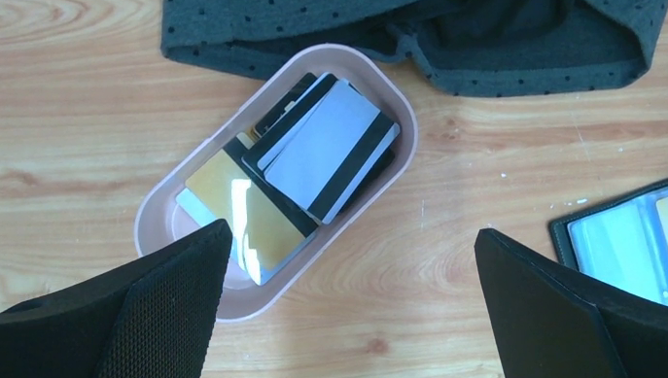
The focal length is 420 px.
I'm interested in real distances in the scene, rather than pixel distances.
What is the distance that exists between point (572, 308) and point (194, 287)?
9.4cm

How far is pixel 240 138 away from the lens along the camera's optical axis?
292 millimetres

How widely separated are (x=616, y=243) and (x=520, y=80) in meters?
0.150

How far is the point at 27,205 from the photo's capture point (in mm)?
295

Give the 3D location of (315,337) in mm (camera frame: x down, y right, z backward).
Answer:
(109, -13, -312)

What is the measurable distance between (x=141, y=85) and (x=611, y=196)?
370 mm

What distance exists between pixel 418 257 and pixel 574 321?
23.8cm

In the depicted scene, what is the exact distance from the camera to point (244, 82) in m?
0.304

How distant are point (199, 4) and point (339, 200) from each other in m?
0.160

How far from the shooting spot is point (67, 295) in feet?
0.281

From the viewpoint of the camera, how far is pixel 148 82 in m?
0.299

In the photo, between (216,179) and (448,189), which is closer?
(216,179)

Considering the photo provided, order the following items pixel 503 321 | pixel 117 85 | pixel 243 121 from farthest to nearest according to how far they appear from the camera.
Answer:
pixel 117 85 → pixel 243 121 → pixel 503 321

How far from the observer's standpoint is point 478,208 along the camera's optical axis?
1.049 ft

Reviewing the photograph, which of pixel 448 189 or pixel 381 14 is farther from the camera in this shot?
pixel 448 189

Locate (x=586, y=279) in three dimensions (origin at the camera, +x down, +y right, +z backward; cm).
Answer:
(2.1, 5.8, -9.4)

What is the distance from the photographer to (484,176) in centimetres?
31.9

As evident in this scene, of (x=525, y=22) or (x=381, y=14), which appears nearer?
(x=381, y=14)

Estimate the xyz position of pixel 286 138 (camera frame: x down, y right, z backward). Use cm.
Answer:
(-3.5, -3.2, -28.8)

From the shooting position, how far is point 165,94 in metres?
0.300

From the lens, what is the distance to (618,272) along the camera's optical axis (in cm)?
32.1

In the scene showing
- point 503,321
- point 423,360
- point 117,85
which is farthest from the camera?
point 423,360

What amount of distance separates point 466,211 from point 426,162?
49 millimetres
